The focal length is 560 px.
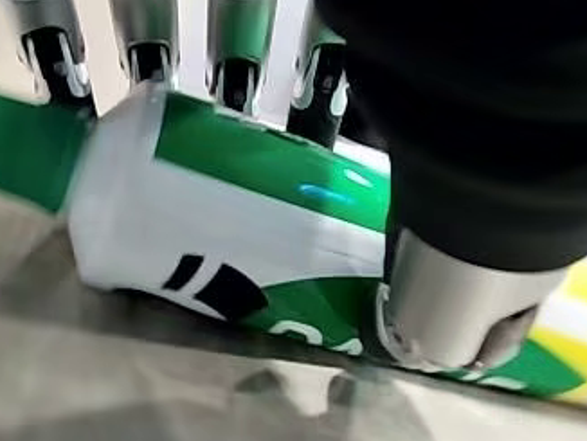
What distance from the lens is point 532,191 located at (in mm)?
78

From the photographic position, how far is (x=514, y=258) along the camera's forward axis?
97 mm

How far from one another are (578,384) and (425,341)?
78 millimetres

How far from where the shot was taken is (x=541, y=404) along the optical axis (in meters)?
0.18

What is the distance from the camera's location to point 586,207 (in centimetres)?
8.3

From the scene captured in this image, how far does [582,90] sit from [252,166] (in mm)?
86

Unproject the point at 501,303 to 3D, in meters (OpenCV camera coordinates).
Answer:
(0.038, 0.015, 0.112)

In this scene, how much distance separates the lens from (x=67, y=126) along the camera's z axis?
0.14m

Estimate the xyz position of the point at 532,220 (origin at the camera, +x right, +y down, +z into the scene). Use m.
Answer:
(0.035, 0.000, 0.091)

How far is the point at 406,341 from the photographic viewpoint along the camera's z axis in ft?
0.43

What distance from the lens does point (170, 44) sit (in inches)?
6.44

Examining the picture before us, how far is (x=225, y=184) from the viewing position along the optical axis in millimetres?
136

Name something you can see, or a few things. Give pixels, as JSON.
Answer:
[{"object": "tube", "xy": [240, 213]}]
